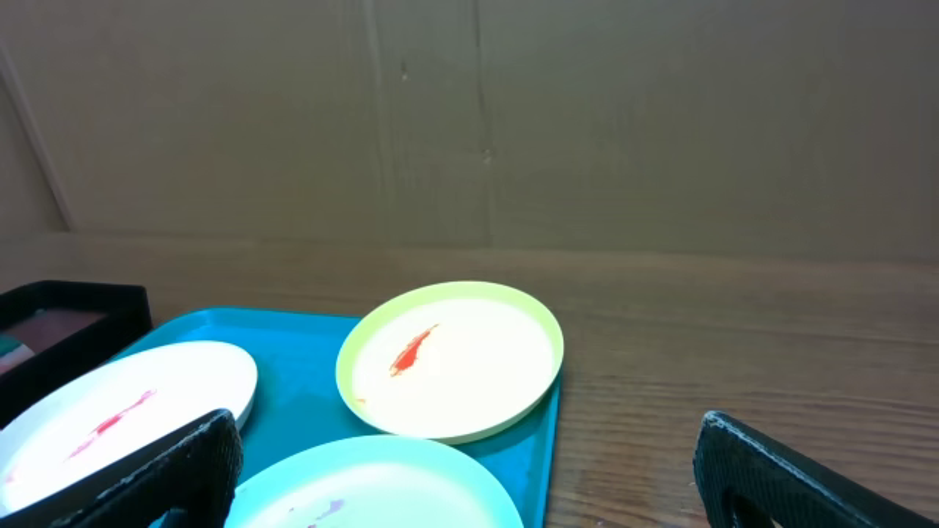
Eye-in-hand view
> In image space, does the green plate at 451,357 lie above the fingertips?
yes
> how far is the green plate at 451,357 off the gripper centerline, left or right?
left by 0.014 meters
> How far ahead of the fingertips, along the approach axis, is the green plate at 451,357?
approx. 0.268 meters
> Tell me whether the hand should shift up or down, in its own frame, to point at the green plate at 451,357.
down
